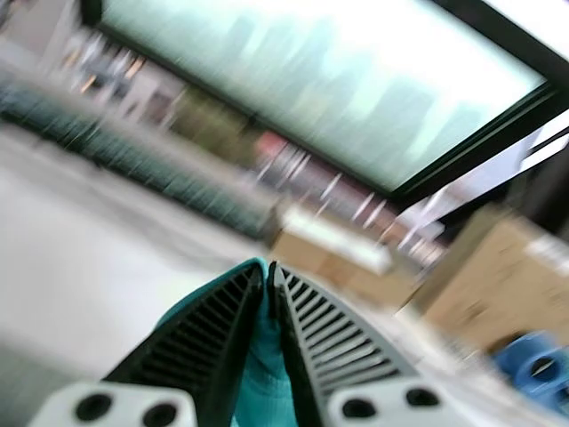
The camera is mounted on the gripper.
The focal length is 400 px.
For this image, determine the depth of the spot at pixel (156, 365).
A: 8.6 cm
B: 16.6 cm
A
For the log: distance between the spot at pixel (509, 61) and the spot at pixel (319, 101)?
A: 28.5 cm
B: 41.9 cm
A
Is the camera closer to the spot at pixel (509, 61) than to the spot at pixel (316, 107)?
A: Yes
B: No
A
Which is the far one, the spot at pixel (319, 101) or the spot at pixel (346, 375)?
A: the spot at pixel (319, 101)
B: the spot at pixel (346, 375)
A
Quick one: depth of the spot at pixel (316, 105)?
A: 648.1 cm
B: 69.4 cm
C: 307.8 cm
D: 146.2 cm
B
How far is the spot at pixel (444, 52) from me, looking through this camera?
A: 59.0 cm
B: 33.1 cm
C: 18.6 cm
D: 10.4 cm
A
